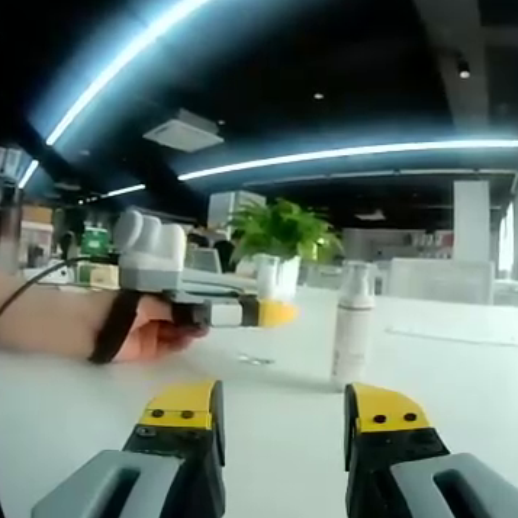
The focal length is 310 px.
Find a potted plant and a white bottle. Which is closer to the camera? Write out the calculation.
Potted plant: at (283, 229), depth ≈ 95.4 cm
White bottle: at (357, 293), depth ≈ 26.8 cm
Depths: 26.8 < 95.4
Closer: white bottle
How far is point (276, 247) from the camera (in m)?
0.96
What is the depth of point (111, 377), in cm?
21.8
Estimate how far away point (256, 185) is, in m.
5.51
